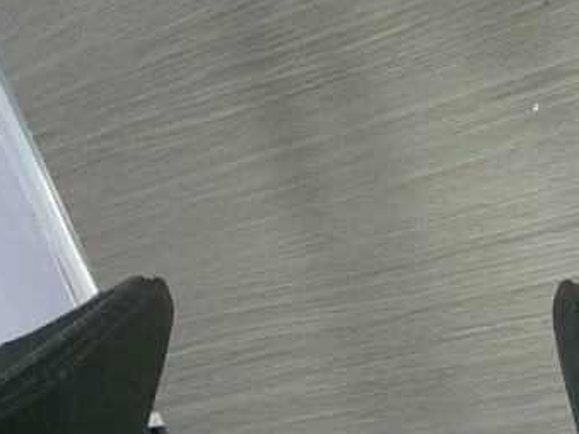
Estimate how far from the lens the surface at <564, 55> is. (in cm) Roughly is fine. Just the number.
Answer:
27
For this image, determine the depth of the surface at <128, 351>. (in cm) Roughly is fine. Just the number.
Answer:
13
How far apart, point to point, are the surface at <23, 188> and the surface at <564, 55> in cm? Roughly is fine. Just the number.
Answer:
32
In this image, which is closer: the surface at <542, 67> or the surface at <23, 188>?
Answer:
surface at <542, 67>
